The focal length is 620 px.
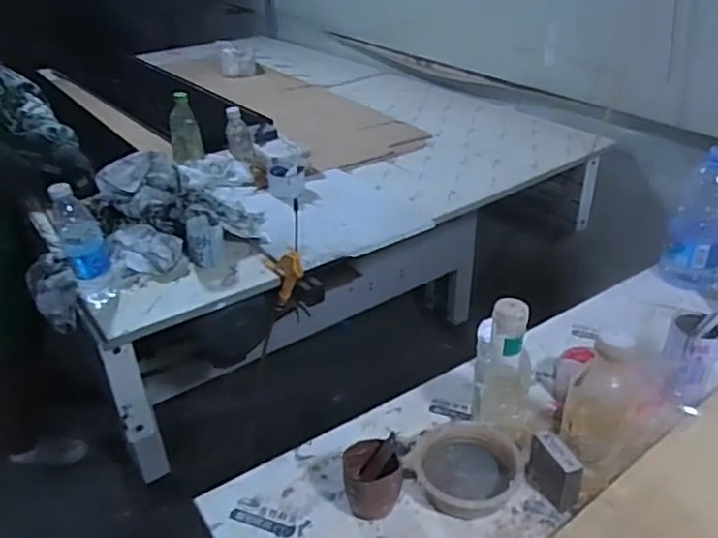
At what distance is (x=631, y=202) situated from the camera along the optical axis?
68.06 inches

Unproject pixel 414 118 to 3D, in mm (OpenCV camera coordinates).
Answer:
(172, -469, 1928)

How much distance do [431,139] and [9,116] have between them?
1055mm

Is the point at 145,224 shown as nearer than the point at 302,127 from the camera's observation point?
Yes

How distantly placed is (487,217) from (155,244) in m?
1.304

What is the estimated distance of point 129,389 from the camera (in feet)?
3.654

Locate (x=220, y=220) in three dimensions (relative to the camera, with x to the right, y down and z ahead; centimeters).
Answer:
(-27.0, -9.5, 121.6)

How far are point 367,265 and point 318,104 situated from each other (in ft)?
2.103

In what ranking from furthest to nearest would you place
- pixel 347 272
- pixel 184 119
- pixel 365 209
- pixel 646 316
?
pixel 347 272 → pixel 184 119 → pixel 365 209 → pixel 646 316

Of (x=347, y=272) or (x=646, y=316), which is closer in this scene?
(x=646, y=316)

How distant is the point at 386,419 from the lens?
2.811 feet

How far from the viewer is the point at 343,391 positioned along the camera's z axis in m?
2.100

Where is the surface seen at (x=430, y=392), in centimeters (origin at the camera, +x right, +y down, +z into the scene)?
(10.5, 18.0, 90.5)

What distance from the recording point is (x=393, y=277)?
2.022 metres

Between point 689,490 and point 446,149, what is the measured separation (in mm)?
1141

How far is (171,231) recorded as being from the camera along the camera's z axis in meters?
1.264

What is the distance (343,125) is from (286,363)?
2.568ft

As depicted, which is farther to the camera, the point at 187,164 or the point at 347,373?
the point at 347,373

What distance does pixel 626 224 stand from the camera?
5.772 ft

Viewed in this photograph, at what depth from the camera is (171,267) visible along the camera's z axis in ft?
3.819

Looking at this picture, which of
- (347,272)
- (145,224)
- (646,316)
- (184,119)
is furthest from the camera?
(347,272)

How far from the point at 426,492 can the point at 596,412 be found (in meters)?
0.220

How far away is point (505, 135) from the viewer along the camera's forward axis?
1.771 m
